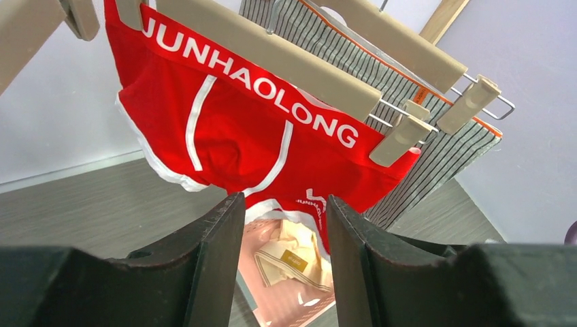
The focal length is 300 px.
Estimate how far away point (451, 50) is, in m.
0.836
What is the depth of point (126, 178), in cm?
63.2
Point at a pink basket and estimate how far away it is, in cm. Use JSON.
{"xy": [291, 302], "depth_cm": 57.8}
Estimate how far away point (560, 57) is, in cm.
64.3
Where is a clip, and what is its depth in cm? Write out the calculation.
Position in the image: (482, 92)
Edges: (447, 132), (491, 82)
Apparent span = √((491 - 447)² + (132 - 82)²) = 67 px
True span ≈ 5.6 cm
Distance from the camera = focal length · true span / apparent span = 300 · 5.6 / 67 = 25.1 cm
